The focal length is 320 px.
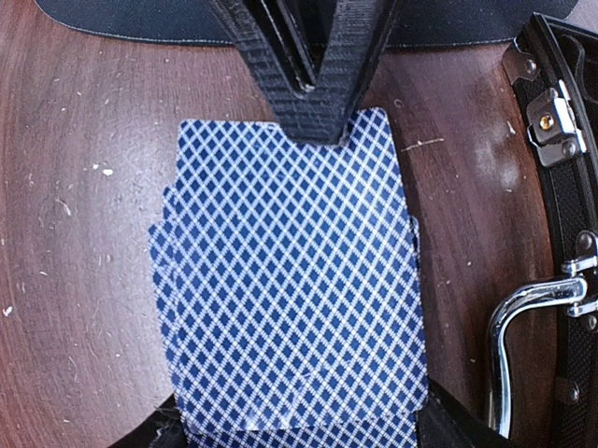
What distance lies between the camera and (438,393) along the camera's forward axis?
2.92 inches

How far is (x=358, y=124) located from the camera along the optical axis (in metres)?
0.08

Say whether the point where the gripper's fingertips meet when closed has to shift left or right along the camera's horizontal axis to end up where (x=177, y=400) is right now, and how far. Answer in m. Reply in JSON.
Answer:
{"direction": "left", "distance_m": 0.032}

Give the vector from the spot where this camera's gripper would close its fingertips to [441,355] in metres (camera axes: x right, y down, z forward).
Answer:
(0.046, -0.008, 0.005)

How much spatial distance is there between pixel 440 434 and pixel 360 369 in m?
0.03

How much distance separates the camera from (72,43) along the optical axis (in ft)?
0.37

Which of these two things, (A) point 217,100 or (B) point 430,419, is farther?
(A) point 217,100

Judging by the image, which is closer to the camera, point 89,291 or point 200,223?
point 200,223

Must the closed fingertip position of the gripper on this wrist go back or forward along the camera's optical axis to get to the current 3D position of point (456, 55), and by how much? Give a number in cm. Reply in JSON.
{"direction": "forward", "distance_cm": 2.0}

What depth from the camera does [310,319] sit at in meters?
0.07

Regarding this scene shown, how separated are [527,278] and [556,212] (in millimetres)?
28

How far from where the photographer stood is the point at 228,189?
3.01 inches

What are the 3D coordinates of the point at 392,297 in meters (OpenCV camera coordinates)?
(0.022, 0.018, 0.074)

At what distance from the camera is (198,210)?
0.07m

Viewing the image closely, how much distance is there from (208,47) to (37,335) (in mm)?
141

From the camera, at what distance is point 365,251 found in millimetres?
76

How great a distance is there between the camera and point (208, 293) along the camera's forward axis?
0.07 metres

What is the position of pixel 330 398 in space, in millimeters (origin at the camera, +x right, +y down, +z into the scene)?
(6, 42, 68)

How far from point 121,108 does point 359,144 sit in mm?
95

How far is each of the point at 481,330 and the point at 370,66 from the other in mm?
95

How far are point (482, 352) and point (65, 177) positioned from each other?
6.91 inches

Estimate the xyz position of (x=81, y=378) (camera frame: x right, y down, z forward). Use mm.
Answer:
(-88, 62, 94)

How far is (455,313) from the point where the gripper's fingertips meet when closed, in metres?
0.06

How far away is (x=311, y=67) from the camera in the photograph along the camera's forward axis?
0.267 ft

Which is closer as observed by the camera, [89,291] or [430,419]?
[430,419]
